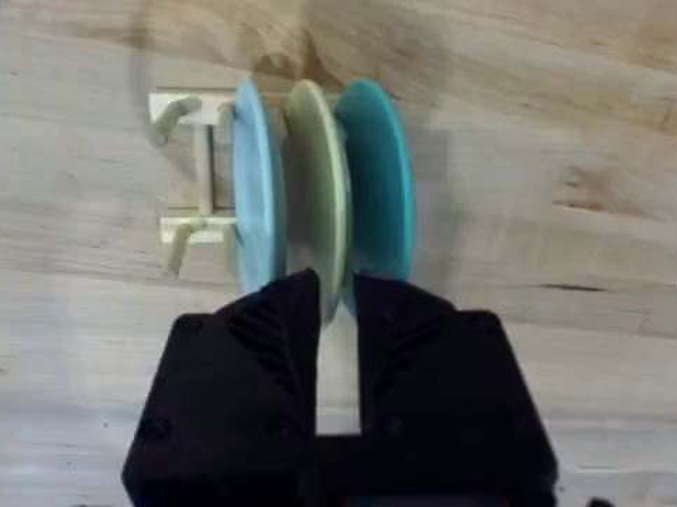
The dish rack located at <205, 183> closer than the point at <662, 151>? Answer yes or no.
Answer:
Yes.
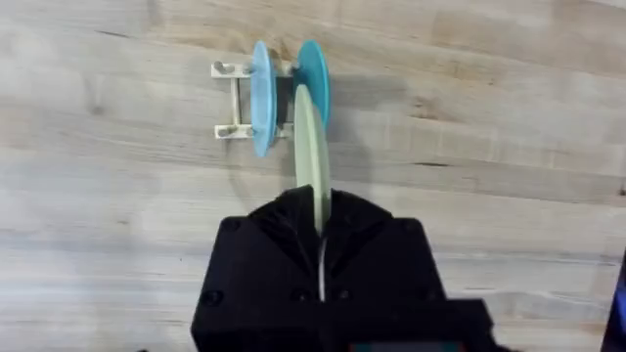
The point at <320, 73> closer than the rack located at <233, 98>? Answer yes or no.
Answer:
Yes.
